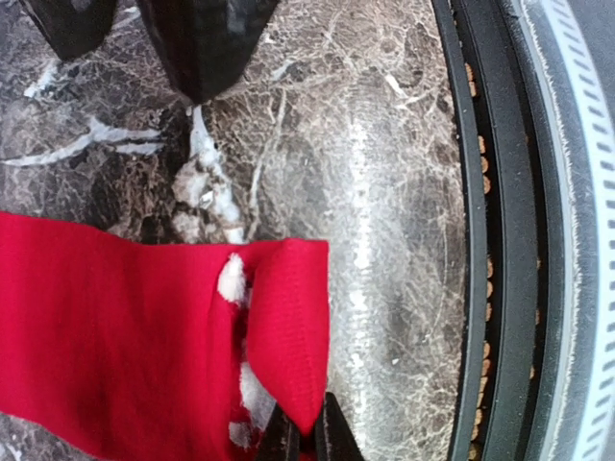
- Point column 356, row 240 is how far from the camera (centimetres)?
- Somewhere near 10.6 centimetres.
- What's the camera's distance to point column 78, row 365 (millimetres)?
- Close to 85 millimetres.
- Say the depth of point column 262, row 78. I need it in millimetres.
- It's about 108 millimetres away.
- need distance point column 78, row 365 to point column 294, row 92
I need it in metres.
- Around 0.119 metres, point to point.
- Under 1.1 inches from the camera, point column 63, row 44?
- No.
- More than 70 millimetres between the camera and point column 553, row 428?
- Yes.
